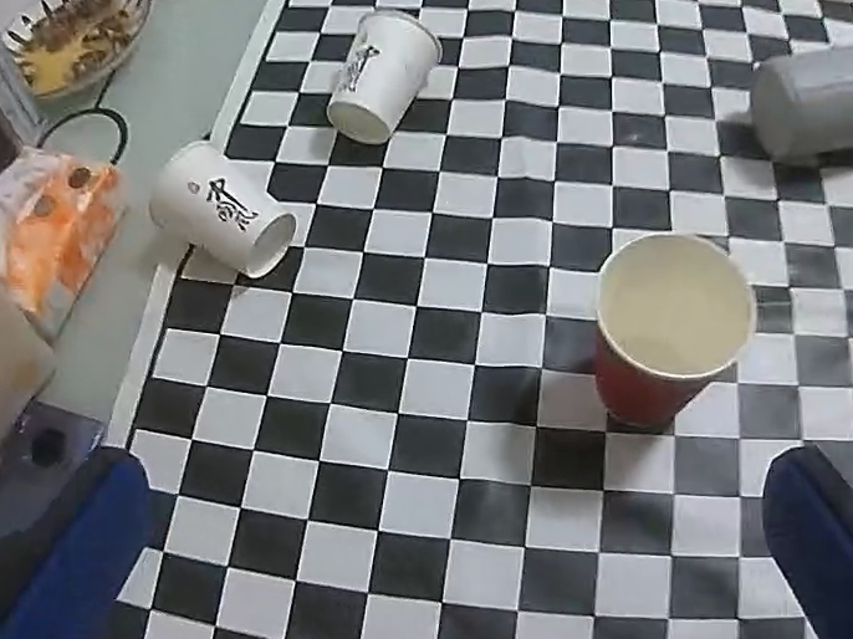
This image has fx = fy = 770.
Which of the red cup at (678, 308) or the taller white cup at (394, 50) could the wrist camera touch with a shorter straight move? the red cup
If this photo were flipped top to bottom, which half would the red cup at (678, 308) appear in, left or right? right
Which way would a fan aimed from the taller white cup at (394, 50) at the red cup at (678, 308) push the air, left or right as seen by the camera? right
